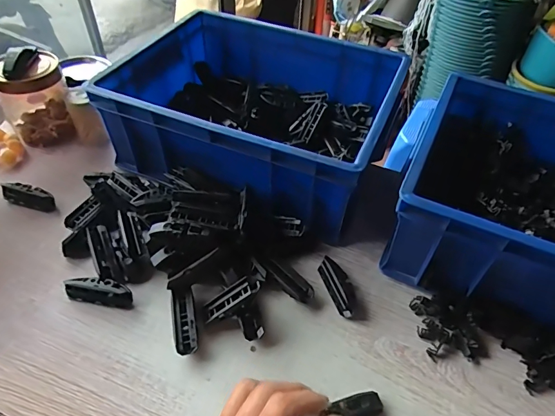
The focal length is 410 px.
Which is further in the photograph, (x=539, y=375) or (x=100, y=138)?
(x=100, y=138)

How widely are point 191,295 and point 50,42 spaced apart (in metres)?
2.032

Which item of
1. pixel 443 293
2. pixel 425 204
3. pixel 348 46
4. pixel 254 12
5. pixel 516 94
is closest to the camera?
pixel 425 204

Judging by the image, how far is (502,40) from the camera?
1285mm

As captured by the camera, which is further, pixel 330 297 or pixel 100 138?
pixel 100 138

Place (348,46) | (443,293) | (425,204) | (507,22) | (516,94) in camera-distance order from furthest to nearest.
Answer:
(507,22) → (348,46) → (516,94) → (443,293) → (425,204)

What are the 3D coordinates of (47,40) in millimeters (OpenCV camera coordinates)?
(-1086, -793, 1933)

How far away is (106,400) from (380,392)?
245 mm

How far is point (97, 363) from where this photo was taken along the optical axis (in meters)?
0.382

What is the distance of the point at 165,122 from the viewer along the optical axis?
460 mm

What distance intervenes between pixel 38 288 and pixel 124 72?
27.6 cm

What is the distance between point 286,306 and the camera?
1.407ft

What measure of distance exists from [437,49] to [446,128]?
1.116 metres

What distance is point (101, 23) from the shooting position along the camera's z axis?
2421 mm

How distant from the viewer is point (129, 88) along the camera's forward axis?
0.537m

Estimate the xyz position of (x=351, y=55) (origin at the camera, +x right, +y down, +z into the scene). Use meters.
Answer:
(0.106, -0.219, 0.581)

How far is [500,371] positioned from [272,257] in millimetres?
255

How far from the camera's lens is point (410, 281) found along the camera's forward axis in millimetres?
446

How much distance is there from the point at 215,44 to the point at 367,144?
35.8 centimetres

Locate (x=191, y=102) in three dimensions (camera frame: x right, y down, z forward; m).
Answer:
(-0.141, -0.172, 0.668)

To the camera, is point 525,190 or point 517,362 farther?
point 525,190

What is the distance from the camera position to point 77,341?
39.5 cm

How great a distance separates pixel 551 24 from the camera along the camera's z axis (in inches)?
47.72
